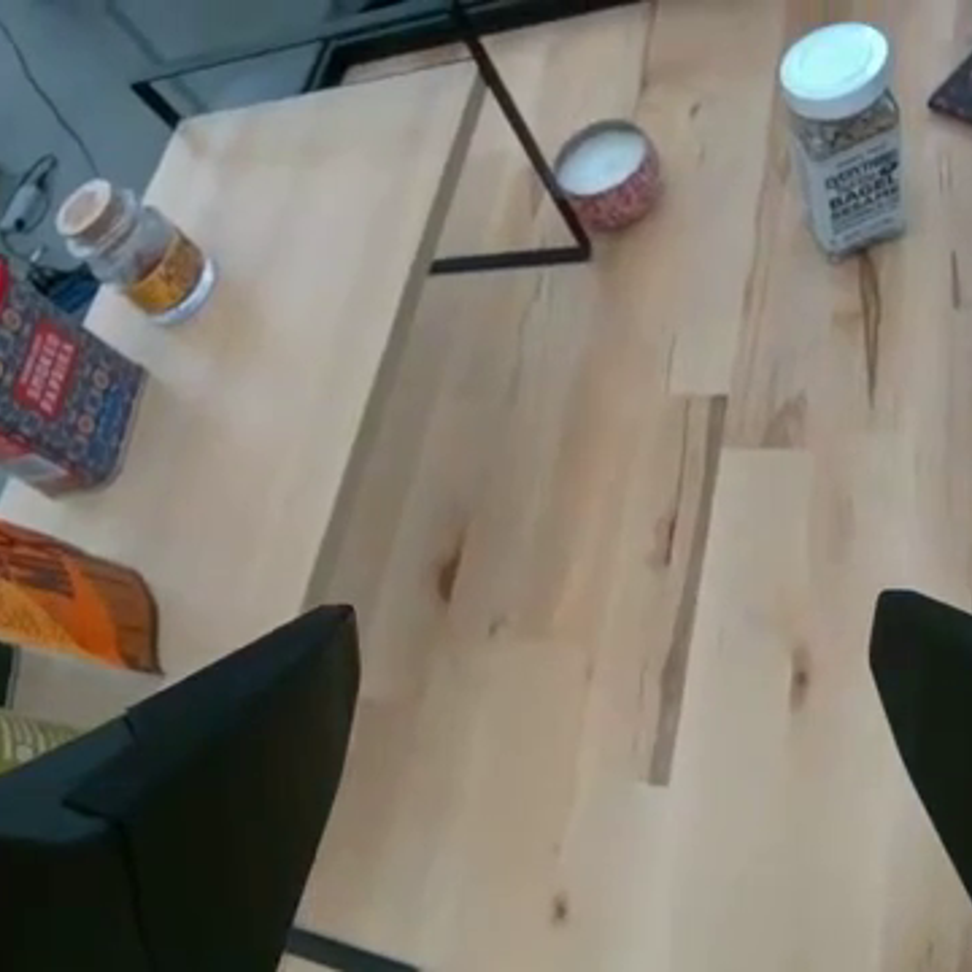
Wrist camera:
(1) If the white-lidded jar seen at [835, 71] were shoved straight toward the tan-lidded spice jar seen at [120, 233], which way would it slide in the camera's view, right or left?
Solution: left
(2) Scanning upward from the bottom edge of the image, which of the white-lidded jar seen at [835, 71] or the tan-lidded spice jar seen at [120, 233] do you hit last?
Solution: the white-lidded jar
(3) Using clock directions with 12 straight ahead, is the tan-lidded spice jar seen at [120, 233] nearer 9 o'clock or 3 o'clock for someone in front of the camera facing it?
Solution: 3 o'clock
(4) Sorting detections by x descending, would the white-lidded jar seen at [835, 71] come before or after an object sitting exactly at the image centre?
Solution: before
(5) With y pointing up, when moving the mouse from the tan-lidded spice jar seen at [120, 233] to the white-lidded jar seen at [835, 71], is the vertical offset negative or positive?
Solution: positive
